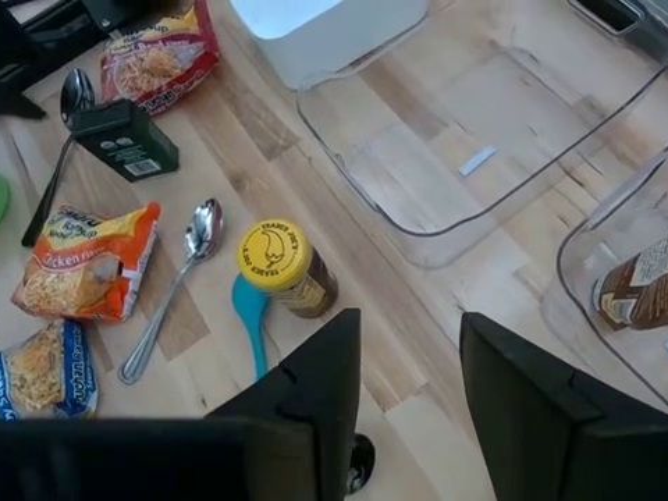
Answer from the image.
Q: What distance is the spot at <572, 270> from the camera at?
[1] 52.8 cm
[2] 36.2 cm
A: 2
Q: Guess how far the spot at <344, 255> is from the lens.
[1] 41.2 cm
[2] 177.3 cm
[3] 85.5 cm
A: 1
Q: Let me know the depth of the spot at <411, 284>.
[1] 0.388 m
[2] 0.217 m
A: 1
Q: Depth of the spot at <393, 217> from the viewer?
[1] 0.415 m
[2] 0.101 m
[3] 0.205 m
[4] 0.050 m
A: 1
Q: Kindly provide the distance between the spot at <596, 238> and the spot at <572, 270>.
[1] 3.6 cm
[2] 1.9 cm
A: 1
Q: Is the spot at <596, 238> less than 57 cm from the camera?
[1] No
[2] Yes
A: 2
